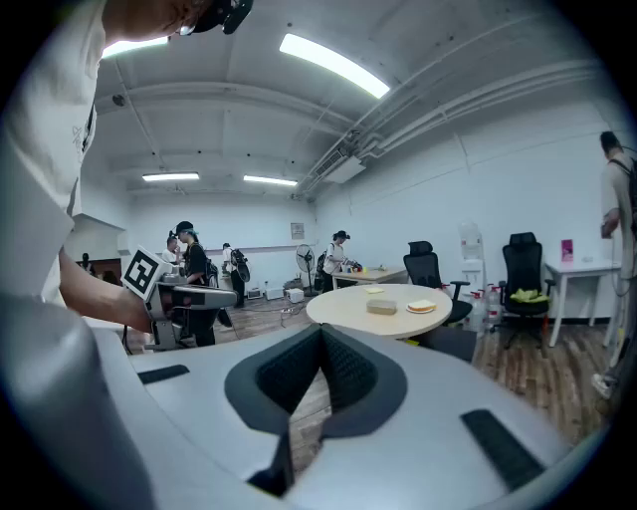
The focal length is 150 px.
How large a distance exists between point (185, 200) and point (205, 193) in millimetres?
602

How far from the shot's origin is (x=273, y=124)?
215.6cm

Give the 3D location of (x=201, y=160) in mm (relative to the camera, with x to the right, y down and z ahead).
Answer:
(-2601, -2041, 2534)

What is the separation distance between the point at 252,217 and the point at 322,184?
7.584 ft

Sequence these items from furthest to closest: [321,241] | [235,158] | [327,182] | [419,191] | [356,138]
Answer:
1. [321,241]
2. [327,182]
3. [235,158]
4. [356,138]
5. [419,191]

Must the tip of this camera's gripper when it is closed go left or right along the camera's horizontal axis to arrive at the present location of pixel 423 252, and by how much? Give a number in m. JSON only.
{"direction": "right", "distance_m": 1.266}

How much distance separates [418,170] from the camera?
6.791 ft

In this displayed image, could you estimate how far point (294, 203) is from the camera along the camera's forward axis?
482.9 cm

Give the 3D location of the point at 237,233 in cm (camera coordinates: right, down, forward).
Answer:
(-232.3, -54.6, 398.4)

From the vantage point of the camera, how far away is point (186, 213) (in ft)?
10.774

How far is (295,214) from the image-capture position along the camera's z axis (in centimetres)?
484.1

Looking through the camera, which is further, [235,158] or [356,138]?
[235,158]

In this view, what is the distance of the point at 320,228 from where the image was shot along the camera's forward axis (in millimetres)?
4878

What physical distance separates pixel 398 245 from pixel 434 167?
4.756 ft

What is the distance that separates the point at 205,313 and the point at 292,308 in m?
3.142

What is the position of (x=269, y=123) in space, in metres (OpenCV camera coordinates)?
(-0.879, -2.307, 2.118)

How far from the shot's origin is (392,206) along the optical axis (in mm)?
2614

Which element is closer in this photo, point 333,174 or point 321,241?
point 333,174

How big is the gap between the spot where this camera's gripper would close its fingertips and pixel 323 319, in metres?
0.738

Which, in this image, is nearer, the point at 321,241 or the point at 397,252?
the point at 397,252

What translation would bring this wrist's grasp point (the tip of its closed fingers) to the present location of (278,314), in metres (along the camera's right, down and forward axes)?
(-0.795, 1.167, 2.701)

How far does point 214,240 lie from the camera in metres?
3.675

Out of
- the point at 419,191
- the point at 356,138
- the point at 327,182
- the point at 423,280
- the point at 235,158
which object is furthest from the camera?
the point at 327,182

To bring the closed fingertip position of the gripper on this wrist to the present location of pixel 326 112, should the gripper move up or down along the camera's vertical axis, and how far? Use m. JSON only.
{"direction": "up", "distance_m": 2.323}

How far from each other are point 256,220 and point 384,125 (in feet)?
13.036

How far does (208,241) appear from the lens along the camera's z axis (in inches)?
141.43

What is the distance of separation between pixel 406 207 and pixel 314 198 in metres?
3.361
